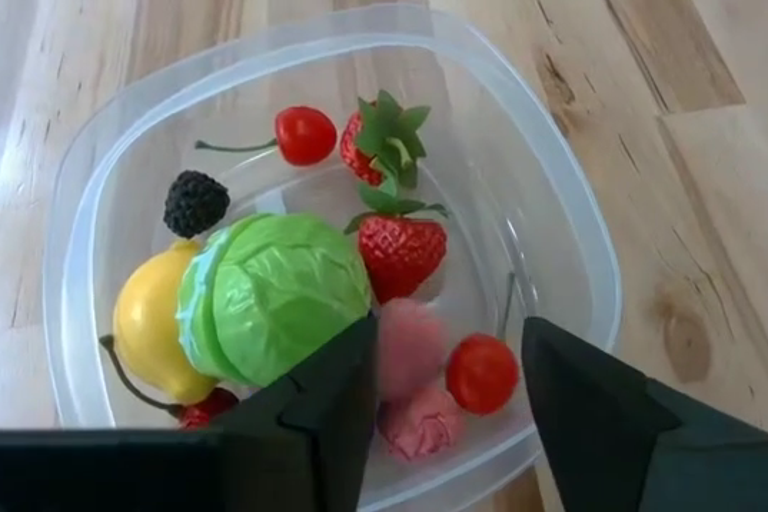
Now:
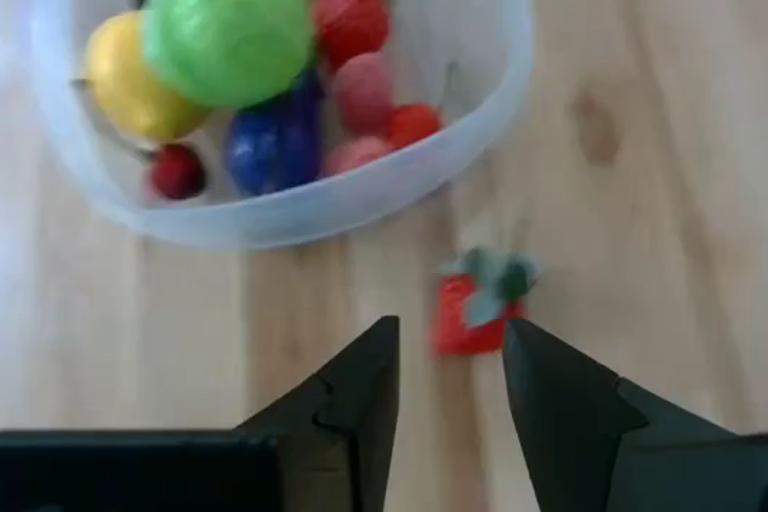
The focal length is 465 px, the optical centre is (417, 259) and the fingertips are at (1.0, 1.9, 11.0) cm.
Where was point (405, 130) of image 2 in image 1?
[474, 379]
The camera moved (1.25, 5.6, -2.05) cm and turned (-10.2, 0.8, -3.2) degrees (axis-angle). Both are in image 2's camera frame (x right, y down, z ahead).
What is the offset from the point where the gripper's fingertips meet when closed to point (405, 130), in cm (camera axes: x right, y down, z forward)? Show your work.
Same point in image 1: (474, 379)
Lens distortion: small
With the camera's turn undone = (474, 379) rotated by (10.2, -0.8, 3.2) degrees = (462, 296)
Parallax in y = 296 - 130 = 166 px
Pixels from centre = 296 - 259 = 37 px
Depth = (focal length * move down - pixels from centre * move ahead) / parallax = (465 * 5.6 - 37 * (-2.05)) / 166 = (2604 - (-75.85)) / 166 = 2679.85 / 166 = 16.1 cm
Right of the camera = (x - centre x) * depth / focal length = (405 - 417) * 16.1 / 465 = -0.4 cm
Down from the camera = (y - centre y) * depth / focal length = (130 - 259) * 16.1 / 465 = -4.5 cm
From the fingertips = (right, down, depth) - fingertips = (-0.4, -4.5, 16.1) - (1.0, 1.9, 11.0) = (-1.4, -6.4, 5.1) cm
Between the fingers? no
